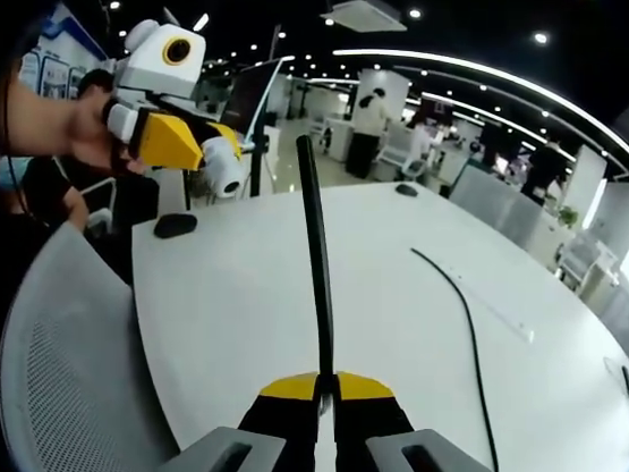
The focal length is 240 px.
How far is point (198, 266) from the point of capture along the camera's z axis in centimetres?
38.7

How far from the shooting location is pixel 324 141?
445.7cm

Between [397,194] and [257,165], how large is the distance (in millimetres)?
538

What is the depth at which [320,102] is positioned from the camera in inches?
200.05

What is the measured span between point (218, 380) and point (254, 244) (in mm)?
284

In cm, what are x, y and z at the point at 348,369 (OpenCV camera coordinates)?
(4.3, 16.8, 26.9)

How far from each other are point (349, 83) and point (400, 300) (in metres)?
6.017

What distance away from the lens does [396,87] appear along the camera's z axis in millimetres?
4776

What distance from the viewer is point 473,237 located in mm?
709

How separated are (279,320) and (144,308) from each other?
8.35 inches

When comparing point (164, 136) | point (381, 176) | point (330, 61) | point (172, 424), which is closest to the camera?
point (164, 136)

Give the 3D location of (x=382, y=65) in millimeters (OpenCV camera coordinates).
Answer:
(1601, -4182, 4578)

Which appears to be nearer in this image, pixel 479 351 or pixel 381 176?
pixel 479 351

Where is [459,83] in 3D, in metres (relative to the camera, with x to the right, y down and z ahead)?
(3.360, -3.710, 4.053)

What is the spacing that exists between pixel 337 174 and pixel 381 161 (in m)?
0.798

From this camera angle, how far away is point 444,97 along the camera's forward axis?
485.0 cm

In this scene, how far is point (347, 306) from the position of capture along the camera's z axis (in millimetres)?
364

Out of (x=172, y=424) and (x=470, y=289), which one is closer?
(x=172, y=424)

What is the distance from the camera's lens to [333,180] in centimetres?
331.6

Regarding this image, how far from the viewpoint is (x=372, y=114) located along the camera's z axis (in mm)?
3184

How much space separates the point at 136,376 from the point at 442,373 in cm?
41.8

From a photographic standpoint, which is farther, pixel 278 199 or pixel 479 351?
pixel 278 199

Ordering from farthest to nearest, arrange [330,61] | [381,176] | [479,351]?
1. [330,61]
2. [381,176]
3. [479,351]
